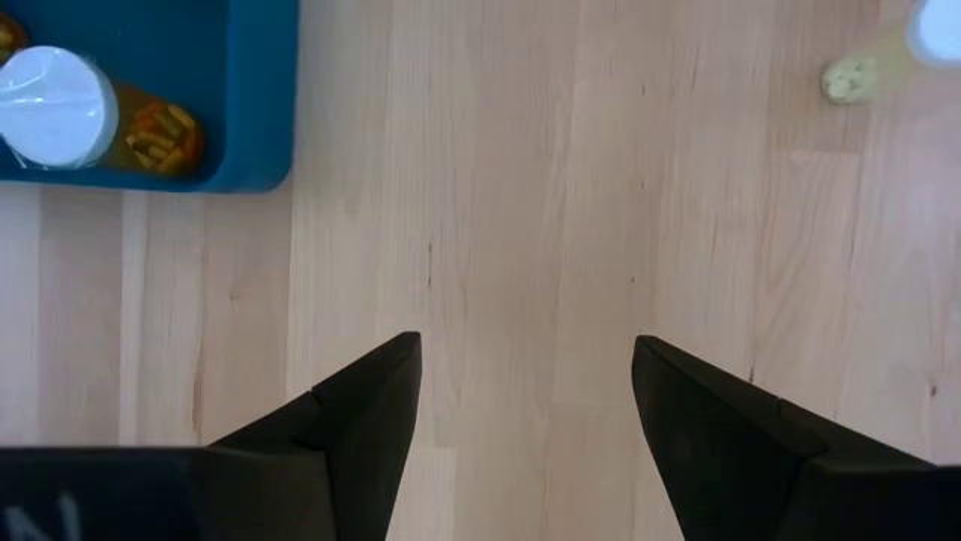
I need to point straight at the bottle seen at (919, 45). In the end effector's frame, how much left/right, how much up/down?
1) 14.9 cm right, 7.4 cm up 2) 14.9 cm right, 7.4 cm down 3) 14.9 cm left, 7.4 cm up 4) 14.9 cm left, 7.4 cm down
1)
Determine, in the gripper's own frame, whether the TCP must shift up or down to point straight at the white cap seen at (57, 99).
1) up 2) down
1)
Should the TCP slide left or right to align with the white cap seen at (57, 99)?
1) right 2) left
2)
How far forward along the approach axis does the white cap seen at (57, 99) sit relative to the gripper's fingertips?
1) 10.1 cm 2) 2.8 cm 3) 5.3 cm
1)
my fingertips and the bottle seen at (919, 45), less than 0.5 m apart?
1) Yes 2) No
1)
